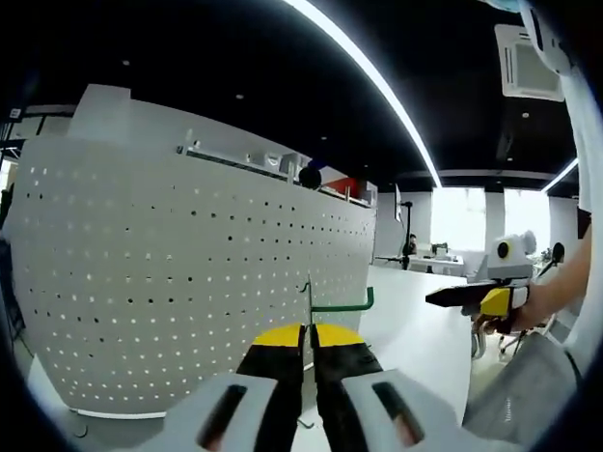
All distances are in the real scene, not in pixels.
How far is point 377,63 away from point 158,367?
268.5cm

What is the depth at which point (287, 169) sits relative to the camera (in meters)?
2.829

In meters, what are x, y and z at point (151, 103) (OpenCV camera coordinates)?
(-1.964, -1.603, 1.764)

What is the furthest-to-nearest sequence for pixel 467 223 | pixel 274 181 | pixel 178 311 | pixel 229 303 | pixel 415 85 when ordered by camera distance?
1. pixel 467 223
2. pixel 415 85
3. pixel 274 181
4. pixel 229 303
5. pixel 178 311

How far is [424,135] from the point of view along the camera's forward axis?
289.2 centimetres

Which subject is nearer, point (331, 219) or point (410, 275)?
point (331, 219)

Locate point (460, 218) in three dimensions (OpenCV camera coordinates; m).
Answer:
(4.090, -0.201, 4.079)

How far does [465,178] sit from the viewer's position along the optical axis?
3983mm

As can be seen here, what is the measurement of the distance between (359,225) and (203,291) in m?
0.374

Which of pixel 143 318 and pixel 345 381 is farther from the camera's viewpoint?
pixel 143 318

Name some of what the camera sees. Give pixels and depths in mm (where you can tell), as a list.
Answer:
- green hook (342, 308)
- pegboard (186, 282): 207 mm

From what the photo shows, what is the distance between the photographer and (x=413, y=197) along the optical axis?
5202 millimetres

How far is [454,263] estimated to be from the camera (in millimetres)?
2697

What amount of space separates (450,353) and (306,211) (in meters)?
0.549

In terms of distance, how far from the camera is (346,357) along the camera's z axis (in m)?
0.065

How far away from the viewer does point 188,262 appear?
209 mm

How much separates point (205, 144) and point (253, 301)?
277.2 centimetres

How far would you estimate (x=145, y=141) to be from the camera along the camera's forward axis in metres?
1.801
